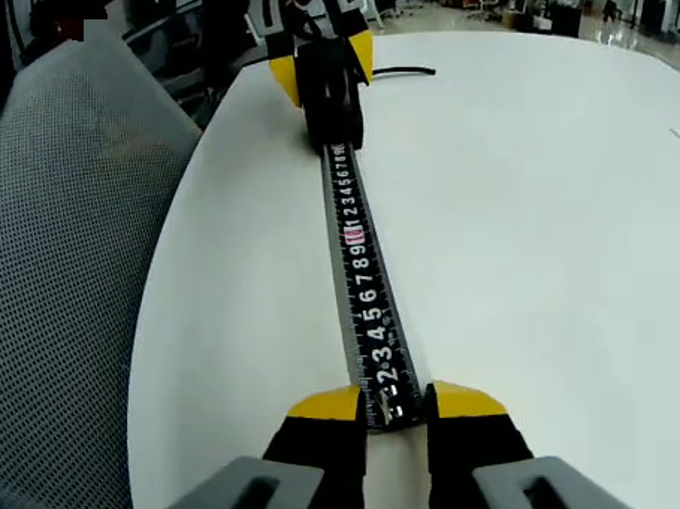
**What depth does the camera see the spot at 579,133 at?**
22.6 cm

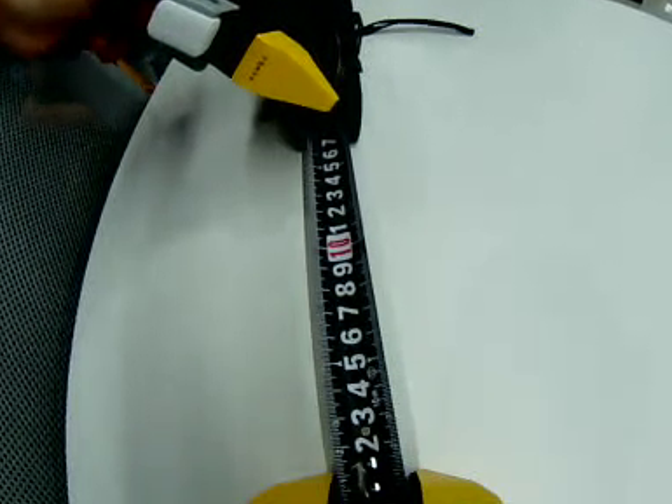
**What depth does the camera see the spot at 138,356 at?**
15.6 cm

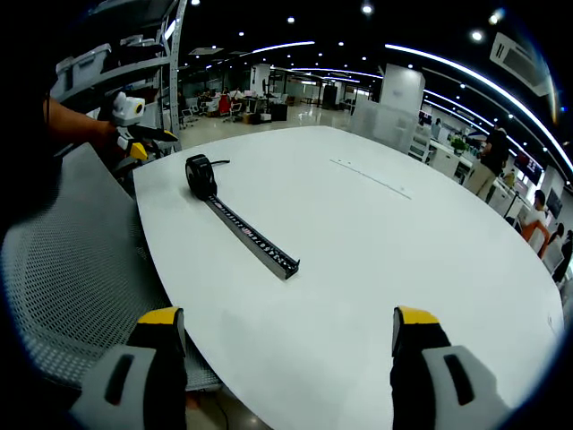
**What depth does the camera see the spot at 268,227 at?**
32.8 cm

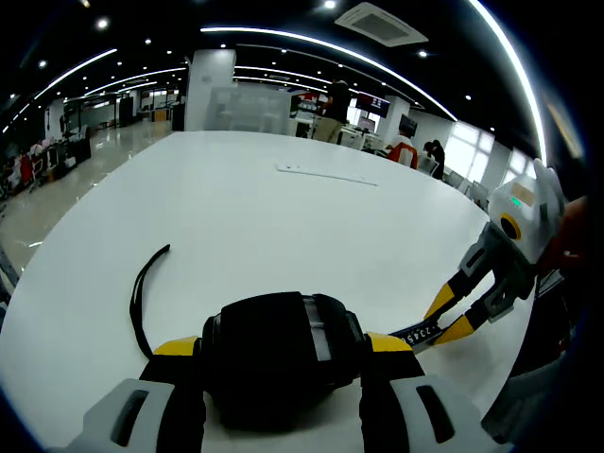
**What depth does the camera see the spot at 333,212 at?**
33.8 cm

